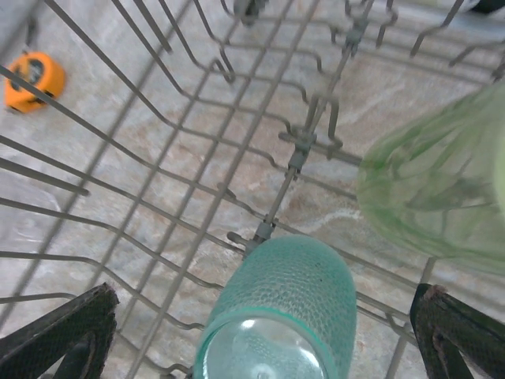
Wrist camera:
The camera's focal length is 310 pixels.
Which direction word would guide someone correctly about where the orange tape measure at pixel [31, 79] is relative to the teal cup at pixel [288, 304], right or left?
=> left
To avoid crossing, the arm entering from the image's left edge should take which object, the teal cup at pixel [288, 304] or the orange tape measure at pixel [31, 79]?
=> the orange tape measure
